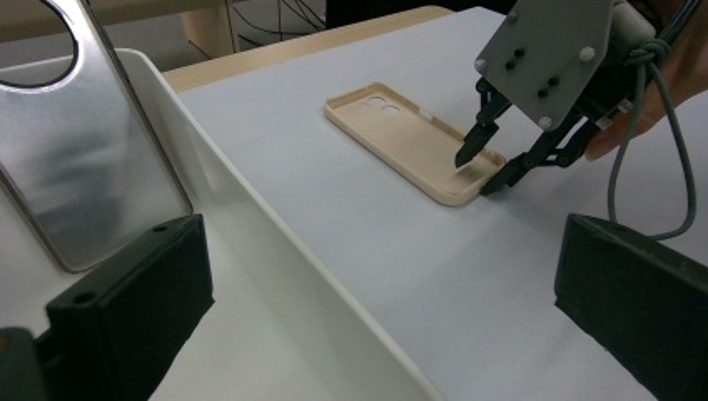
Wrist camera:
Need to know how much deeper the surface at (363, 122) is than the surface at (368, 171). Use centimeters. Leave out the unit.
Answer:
4.9
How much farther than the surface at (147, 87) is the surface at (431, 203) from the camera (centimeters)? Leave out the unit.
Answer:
5.1
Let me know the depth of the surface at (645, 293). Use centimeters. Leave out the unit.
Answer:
6.5
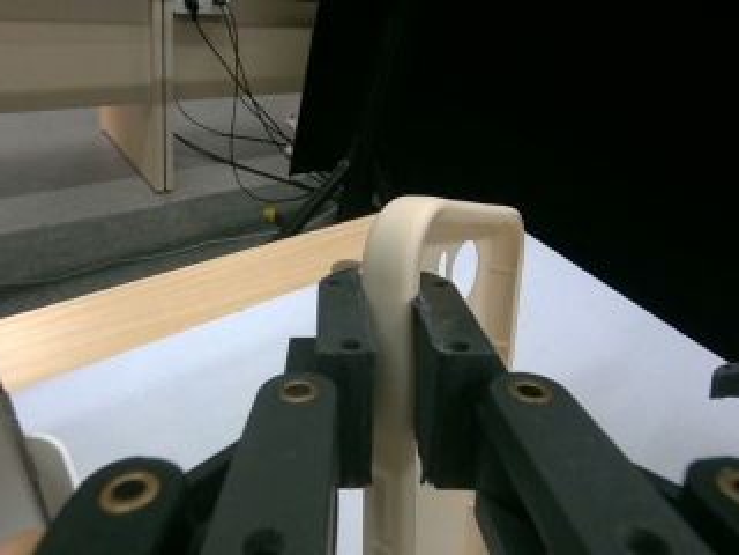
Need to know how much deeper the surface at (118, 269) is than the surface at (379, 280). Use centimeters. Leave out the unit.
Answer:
132.5
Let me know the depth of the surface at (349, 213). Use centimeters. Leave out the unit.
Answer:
168.3
